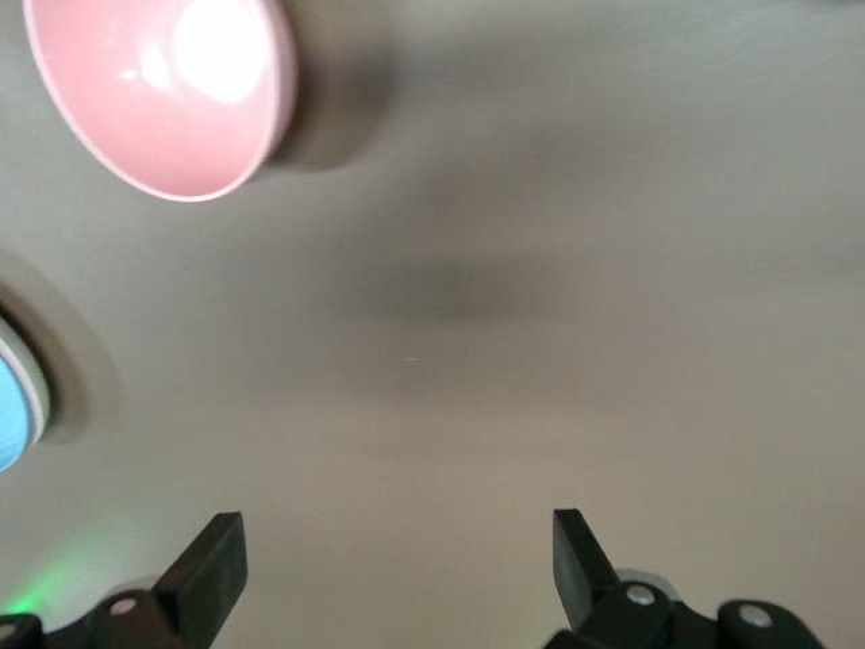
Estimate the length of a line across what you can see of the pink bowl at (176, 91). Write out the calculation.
True span ≈ 12.7 cm
Edges: (54, 100), (293, 100)
Apparent span = 293 - 54 = 239 px
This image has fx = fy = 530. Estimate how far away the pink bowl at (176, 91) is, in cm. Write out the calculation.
Distance = focal length × true span / apparent span = 530 × 12.7 / 239 = 28.2 cm
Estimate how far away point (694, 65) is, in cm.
23.8
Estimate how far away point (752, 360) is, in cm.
29.5
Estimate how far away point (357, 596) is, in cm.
52.5
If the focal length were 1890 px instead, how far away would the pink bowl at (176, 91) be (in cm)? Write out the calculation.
Distance = focal length × true span / apparent span = 1890 × 12.7 / 239 = 100.4 cm
